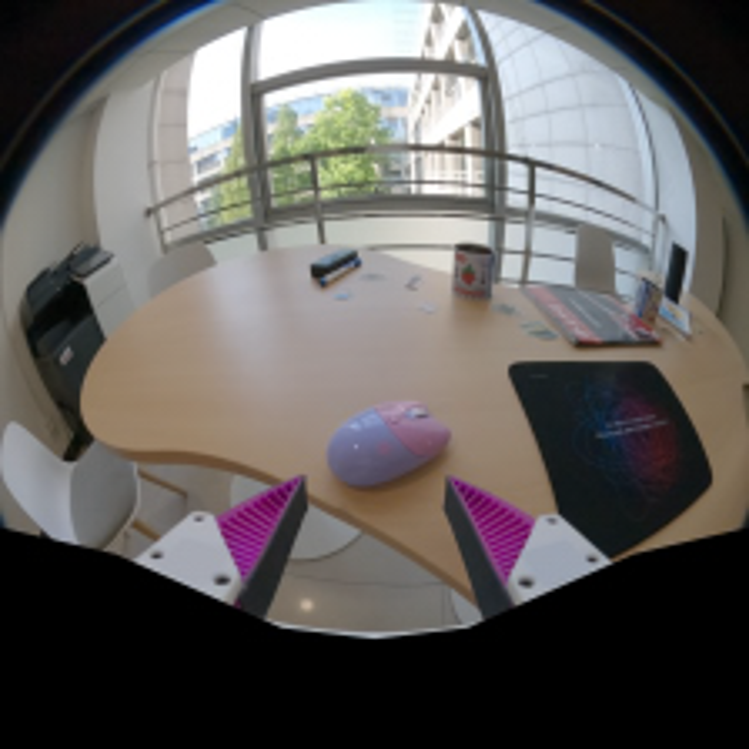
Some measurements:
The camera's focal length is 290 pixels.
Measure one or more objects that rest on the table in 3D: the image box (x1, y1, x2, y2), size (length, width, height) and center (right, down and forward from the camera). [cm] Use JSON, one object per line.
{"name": "pink and purple computer mouse", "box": [328, 401, 451, 488], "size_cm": [8.9, 5.8, 3.6], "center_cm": [1.0, 5.8, 22.7]}

